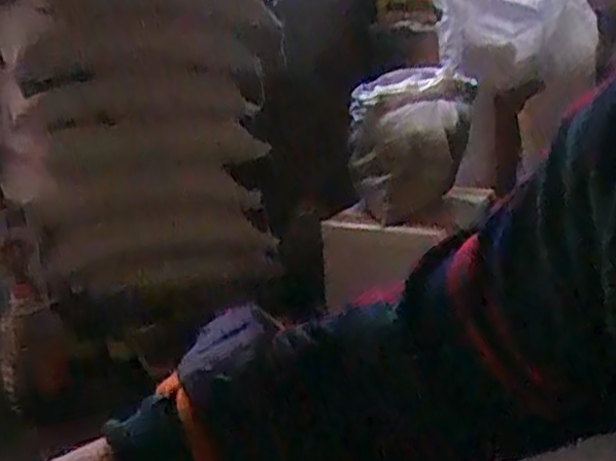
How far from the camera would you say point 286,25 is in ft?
7.10

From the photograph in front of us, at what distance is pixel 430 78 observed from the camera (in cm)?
175.9

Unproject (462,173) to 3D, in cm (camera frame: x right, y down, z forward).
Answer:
(41.0, -15.2, 194.0)

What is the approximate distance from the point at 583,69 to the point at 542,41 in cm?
29.3

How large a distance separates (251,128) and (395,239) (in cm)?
48.2

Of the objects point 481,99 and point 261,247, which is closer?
point 481,99

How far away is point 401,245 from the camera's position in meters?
1.88

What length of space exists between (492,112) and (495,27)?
266mm

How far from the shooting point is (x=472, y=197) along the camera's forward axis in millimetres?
2008

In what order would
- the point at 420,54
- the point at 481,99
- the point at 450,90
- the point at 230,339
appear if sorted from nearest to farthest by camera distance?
the point at 230,339
the point at 450,90
the point at 481,99
the point at 420,54

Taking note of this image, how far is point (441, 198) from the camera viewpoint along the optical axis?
6.281 feet

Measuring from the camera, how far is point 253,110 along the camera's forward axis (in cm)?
195.2

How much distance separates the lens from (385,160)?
1845mm

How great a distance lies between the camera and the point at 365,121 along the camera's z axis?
72.02 inches

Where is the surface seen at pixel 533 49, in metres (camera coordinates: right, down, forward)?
(0.656, -0.527, 2.121)

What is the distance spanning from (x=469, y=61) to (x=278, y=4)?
1.844ft

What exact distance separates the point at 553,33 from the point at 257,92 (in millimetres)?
938

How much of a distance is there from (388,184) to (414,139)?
13.3cm

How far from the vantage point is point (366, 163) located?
1.85 metres

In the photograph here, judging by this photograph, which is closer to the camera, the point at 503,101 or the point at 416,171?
the point at 416,171

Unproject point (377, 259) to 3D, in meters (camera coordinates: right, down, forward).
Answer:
(0.177, 0.075, 1.861)

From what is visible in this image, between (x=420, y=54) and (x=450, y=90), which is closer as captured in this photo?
(x=450, y=90)

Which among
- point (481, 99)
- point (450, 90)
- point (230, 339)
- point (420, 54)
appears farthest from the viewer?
point (420, 54)
